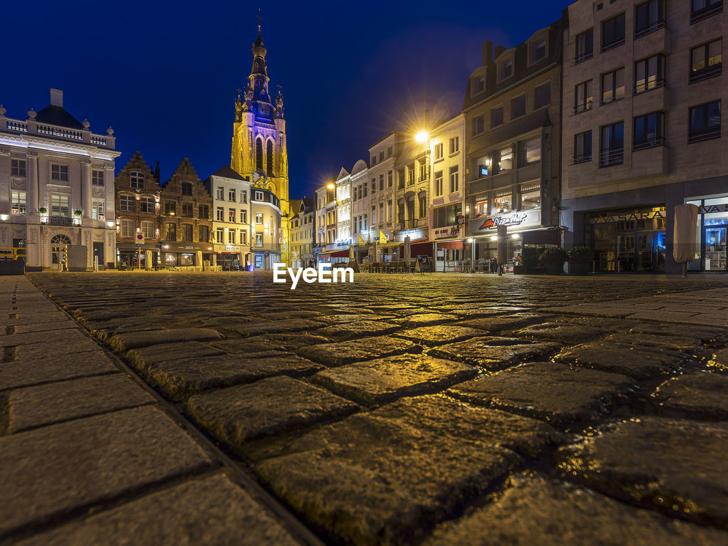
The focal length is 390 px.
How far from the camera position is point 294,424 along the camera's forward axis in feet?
3.47

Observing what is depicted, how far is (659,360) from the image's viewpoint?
168 centimetres

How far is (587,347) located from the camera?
201 cm

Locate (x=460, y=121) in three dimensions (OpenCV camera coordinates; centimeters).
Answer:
(636, -995, 2550)

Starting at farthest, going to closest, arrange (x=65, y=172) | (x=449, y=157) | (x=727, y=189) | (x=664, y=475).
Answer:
(x=65, y=172)
(x=449, y=157)
(x=727, y=189)
(x=664, y=475)

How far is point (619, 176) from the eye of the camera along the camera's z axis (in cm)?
1709

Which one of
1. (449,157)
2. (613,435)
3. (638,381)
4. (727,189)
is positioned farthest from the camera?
(449,157)

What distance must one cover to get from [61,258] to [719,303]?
42.1 metres

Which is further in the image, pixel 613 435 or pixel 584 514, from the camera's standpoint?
pixel 613 435

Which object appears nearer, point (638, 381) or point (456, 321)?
point (638, 381)

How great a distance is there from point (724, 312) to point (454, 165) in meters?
24.2

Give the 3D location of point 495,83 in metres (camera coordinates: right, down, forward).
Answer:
(8.05, -11.54, 23.62)

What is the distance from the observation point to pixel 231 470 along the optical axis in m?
0.81

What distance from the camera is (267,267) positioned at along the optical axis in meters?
53.7

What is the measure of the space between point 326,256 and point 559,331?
43038mm

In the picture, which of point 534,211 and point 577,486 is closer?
point 577,486

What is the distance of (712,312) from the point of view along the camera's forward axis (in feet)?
11.5

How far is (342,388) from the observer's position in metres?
1.36

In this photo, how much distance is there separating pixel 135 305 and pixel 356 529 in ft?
15.0

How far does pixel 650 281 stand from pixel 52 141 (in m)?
44.8

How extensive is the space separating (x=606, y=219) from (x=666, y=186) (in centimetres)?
309

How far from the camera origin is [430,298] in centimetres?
545

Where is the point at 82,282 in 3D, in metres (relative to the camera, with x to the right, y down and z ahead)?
(-7.39, 0.25, 10.57)
